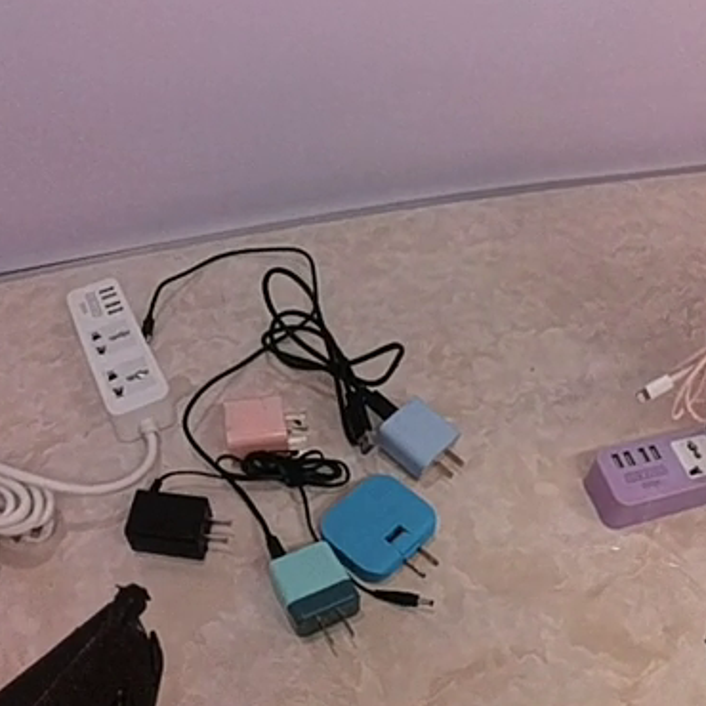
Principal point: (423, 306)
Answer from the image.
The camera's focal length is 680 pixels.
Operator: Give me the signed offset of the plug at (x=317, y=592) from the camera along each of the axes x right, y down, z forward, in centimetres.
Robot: (-6.0, 16.2, 35.5)
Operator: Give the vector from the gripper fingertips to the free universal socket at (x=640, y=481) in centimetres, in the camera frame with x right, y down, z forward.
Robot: (14.5, 6.8, 33.5)
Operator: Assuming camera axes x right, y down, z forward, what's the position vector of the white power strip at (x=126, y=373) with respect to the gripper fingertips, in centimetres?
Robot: (-22.1, -0.1, 37.2)
